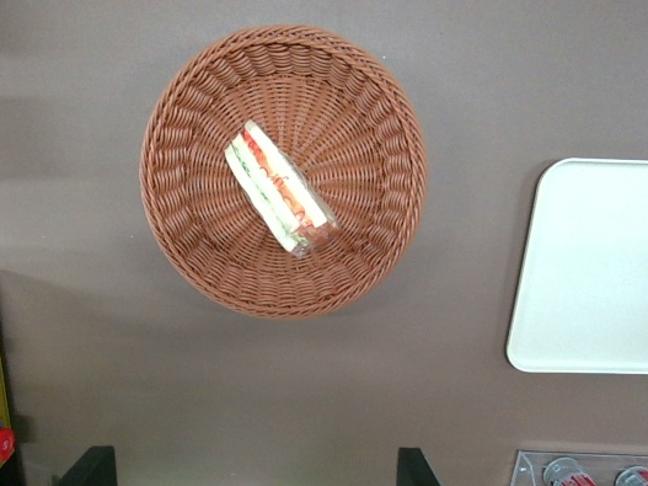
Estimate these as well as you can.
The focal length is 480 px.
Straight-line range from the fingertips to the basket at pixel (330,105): 43 centimetres.
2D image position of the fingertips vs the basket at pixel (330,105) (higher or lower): Lower.
